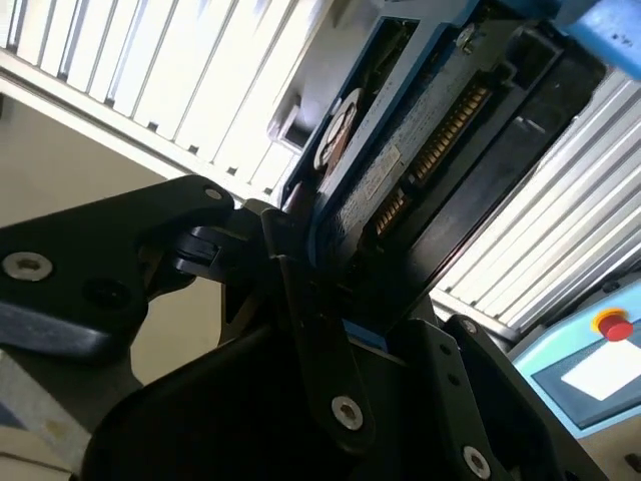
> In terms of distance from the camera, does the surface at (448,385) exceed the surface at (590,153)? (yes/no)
No.
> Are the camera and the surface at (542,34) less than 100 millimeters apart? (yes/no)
Yes.
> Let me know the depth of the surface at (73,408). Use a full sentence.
The camera sees the surface at (73,408) at a depth of 54 millimeters.
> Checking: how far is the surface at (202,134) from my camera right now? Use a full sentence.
The distance from the camera to the surface at (202,134) comes out to 364 millimeters.
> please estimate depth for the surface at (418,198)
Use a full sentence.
Along the camera's viewing axis, the surface at (418,198) is 95 millimeters out.
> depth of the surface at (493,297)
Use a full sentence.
The surface at (493,297) appears at a camera distance of 468 millimeters.
